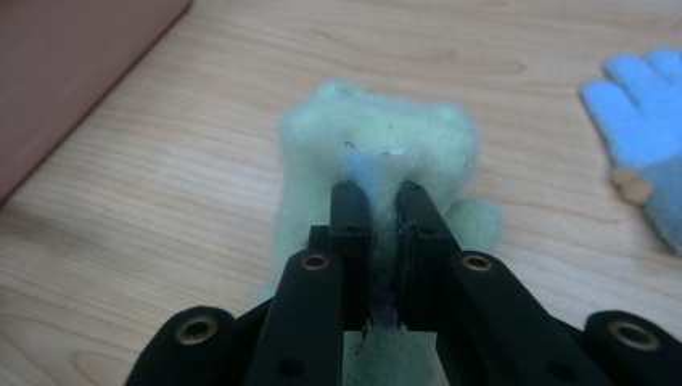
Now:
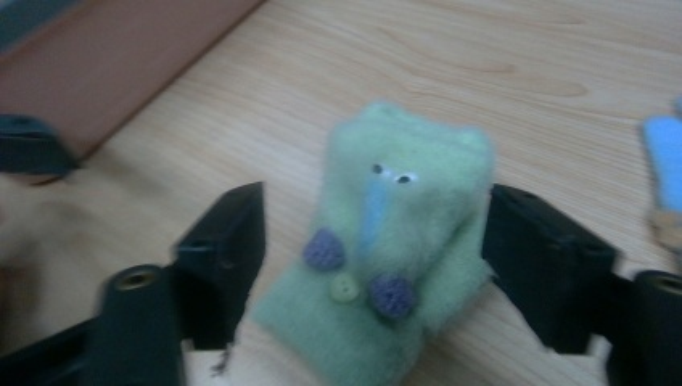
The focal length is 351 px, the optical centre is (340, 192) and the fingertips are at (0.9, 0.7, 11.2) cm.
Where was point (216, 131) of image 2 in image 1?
[151, 161]
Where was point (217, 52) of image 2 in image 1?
[138, 74]
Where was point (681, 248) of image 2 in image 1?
[644, 202]
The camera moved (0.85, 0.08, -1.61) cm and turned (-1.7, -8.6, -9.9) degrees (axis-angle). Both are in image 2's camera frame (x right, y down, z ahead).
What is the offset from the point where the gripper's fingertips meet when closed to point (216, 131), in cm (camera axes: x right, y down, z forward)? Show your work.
Match in image 1: (151, 161)
Lens distortion: small
Without the rotation = (151, 161) rotated by (1.7, 8.6, 9.9) degrees = (222, 127)
Disparity in x = 222 − 216 = 6 px, too small to triangulate
Depth by eye ≈ 22.2 cm
Right of the camera = (x − centre x) × depth / focal length = (216 − 340) × 22.2 / 351 = -7.8 cm
Down from the camera = (y − centre y) × depth / focal length = (131 − 192) × 22.2 / 351 = -3.9 cm
Offset = (right, down, depth) − fingertips = (-7.8, -3.9, 22.2) − (0.9, 0.7, 11.2) = (-8.7, -4.6, 11.0) cm
Would closing now pinch that exact spot? no
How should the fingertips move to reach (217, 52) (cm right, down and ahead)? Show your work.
Match in image 1: (138, 74)
Lens distortion: small
Without the rotation = (138, 74) rotated by (1.7, 8.6, 9.9) degrees = (223, 44)
Disparity in y = 44 − 52 = -8 px, too small to triangulate
Depth by eye ≈ 26.2 cm
Right of the camera ≈ -9.2 cm
Down from the camera ≈ -10.6 cm
Offset = (right, down, depth) − fingertips = (-9.2, -10.6, 26.2) − (0.9, 0.7, 11.2) = (-10.1, -11.3, 15.0) cm
Would closing now pinch that exact spot? no
